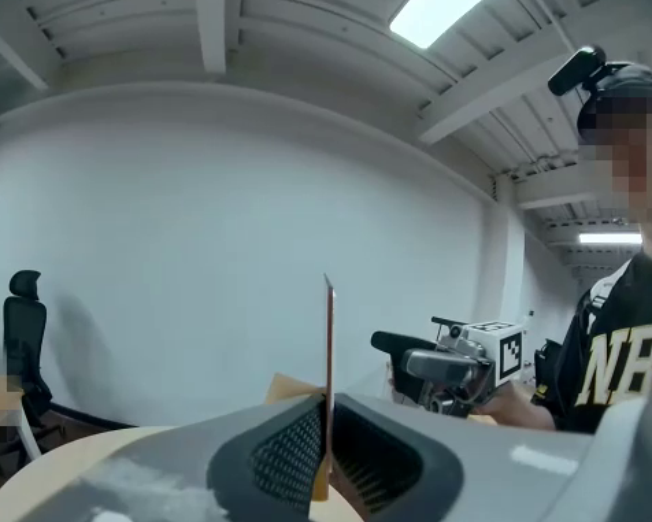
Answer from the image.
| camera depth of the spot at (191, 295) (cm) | 112.0 |
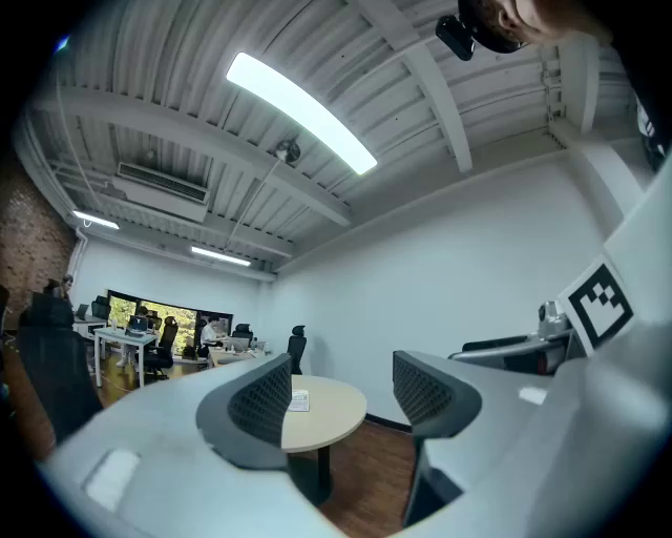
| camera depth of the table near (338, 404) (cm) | 76.1 |
